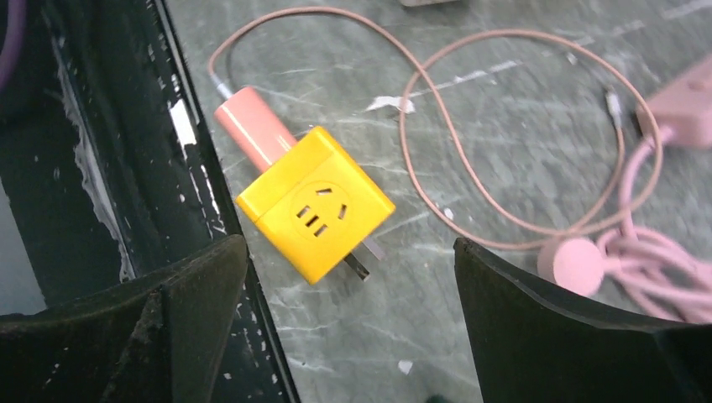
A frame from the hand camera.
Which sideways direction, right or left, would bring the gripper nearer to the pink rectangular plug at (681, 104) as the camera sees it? right
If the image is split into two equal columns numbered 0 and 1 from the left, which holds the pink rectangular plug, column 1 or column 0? column 1
